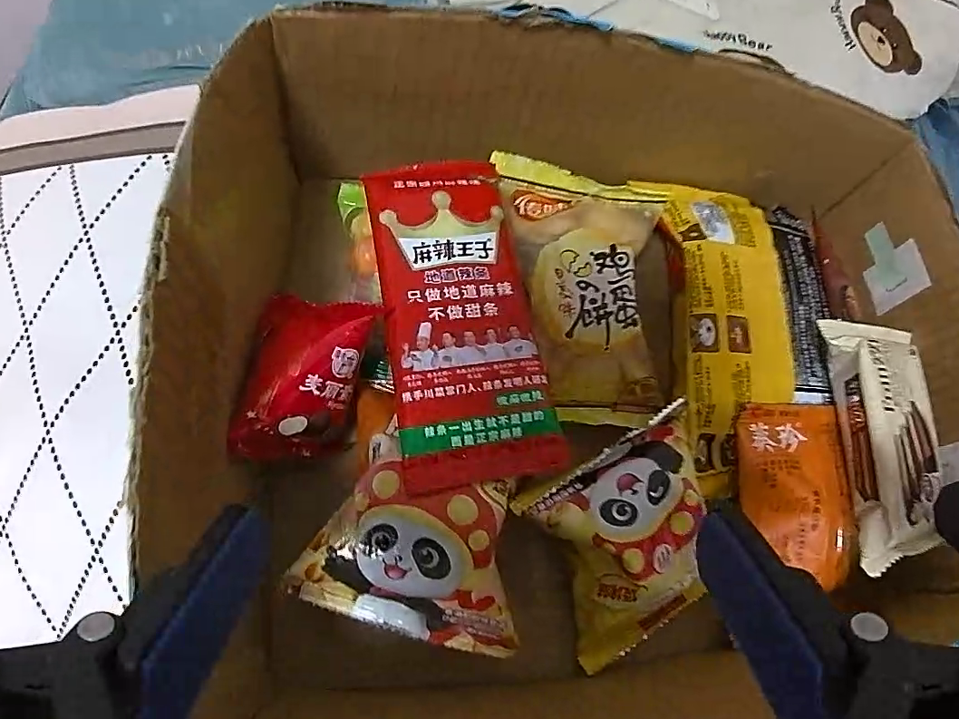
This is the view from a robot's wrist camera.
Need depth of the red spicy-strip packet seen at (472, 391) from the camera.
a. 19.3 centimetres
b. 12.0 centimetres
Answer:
a
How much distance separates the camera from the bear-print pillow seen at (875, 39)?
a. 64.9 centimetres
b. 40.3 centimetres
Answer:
a
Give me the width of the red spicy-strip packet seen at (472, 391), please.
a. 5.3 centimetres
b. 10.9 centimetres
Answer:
a
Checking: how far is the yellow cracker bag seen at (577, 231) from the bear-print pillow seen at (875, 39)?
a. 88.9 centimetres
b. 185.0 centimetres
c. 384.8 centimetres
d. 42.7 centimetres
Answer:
a
